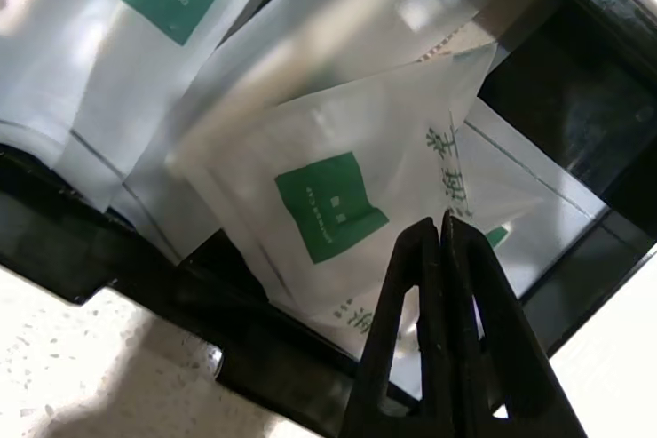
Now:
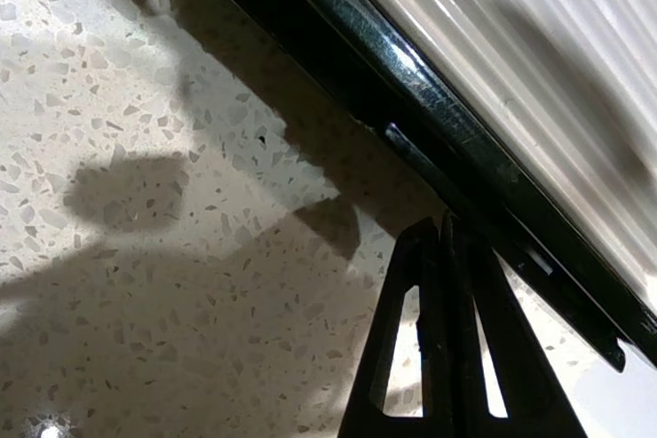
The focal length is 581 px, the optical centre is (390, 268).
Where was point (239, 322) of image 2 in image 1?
hidden
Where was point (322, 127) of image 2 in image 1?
hidden
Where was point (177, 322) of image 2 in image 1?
hidden
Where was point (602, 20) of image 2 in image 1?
out of view
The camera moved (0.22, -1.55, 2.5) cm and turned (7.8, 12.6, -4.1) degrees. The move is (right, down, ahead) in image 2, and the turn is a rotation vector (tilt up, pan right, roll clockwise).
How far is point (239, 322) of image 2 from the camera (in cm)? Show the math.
Match in image 1: hidden, so can't triangulate
Depth by eye ≈ 18.2 cm
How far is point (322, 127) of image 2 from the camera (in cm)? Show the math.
Match in image 1: hidden, so can't triangulate
Depth by eye ≈ 17.0 cm
